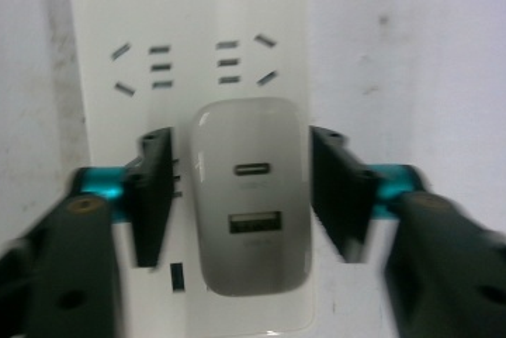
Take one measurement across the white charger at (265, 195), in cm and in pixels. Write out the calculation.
Physical size ≈ 3.5 cm
Edge pixels: (194, 201), (307, 192)
Apparent size = √((307 − 194)² + (201 − 192)²) = 113 px
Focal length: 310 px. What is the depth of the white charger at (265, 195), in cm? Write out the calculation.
Depth = focal length × physical size ÷ apparent size = 310 × 3.5 ÷ 113 = 9.6 cm
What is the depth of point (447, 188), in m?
0.152
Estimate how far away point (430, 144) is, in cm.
14.9
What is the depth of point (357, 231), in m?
0.077
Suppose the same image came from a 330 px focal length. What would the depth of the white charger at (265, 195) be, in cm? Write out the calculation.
Depth = focal length × physical size ÷ apparent size = 330 × 3.5 ÷ 113 = 10.2 cm
